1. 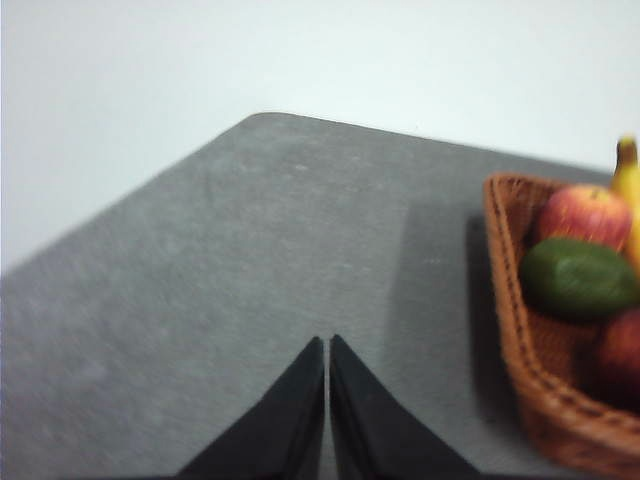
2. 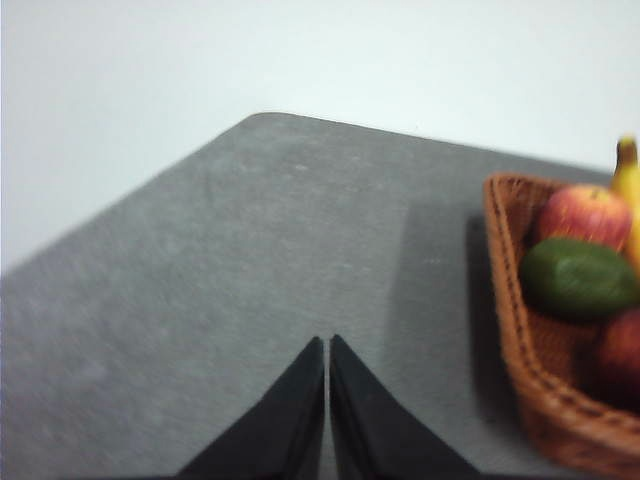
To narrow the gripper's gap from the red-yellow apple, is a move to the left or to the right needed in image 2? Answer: right
